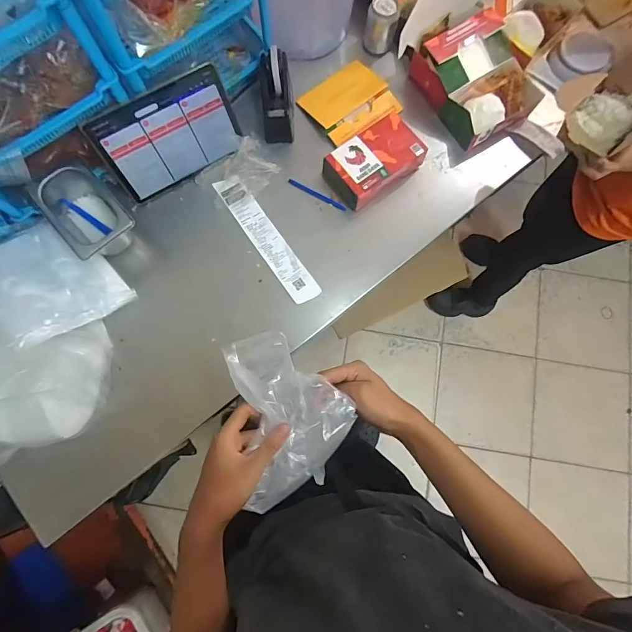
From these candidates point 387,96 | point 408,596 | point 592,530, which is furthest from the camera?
point 592,530

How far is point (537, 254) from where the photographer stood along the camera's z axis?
1.203 metres

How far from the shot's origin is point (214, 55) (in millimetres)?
797

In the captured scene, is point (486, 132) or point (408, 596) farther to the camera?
point (486, 132)

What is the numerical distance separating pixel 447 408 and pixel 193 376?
1.106m

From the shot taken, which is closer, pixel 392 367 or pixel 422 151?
pixel 422 151

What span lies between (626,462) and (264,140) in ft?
5.724

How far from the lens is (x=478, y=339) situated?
153.2cm

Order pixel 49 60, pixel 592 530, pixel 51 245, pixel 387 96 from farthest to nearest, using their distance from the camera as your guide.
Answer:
1. pixel 592 530
2. pixel 387 96
3. pixel 51 245
4. pixel 49 60

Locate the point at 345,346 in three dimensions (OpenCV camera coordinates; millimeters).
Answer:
(118, 121, 1490)

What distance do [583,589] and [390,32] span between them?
965 millimetres

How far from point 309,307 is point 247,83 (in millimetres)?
480

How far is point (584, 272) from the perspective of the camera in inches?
64.40

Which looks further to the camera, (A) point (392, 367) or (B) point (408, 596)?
(A) point (392, 367)

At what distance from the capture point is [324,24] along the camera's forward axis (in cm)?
76.0

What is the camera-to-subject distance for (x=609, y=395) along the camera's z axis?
1.530 meters

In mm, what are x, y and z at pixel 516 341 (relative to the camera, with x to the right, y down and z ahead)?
(816, 103, 1514)

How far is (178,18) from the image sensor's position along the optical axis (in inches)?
25.83

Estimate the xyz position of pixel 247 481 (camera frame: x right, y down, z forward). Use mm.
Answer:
(-74, 180, 405)

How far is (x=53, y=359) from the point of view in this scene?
619 mm

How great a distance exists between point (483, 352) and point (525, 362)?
0.547ft

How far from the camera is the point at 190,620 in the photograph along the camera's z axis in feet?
1.128

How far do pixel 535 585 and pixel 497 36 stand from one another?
36.95 inches
